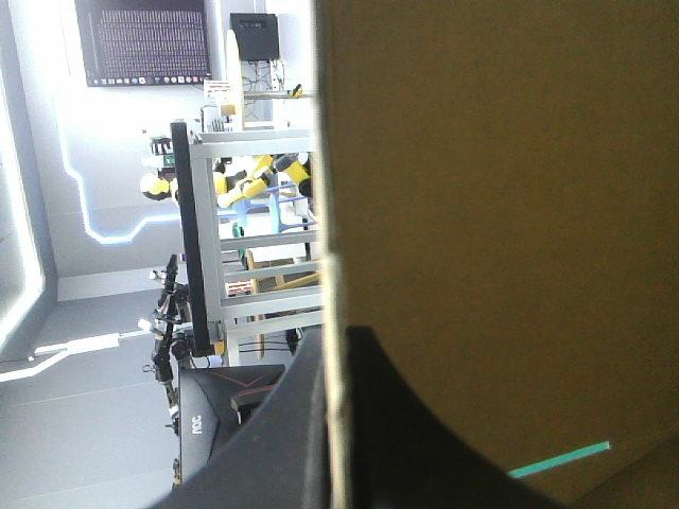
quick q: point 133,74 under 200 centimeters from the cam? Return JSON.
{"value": false}
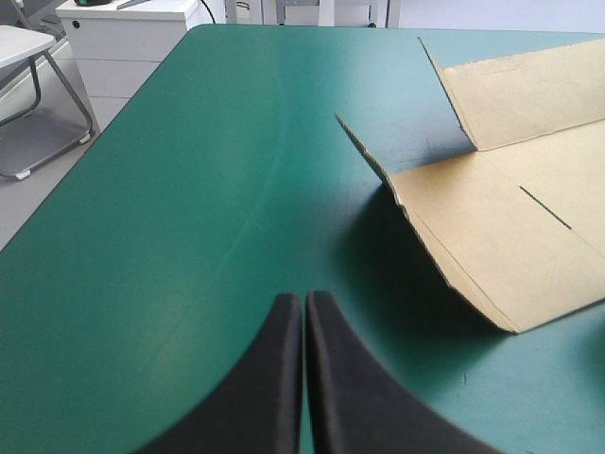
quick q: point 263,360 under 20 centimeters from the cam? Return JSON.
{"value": true}
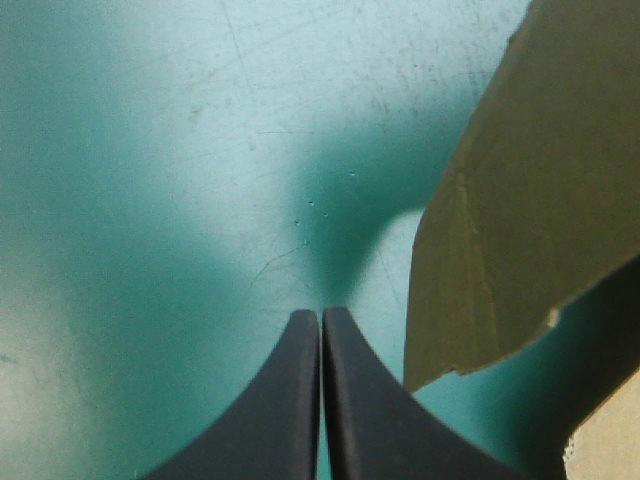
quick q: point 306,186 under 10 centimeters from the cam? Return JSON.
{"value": false}
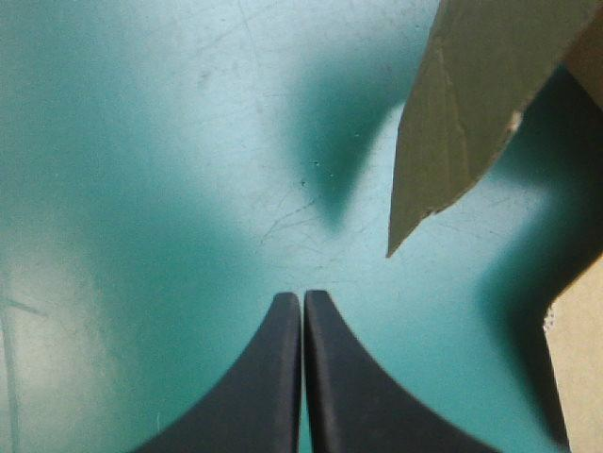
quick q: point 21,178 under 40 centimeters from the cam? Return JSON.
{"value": true}
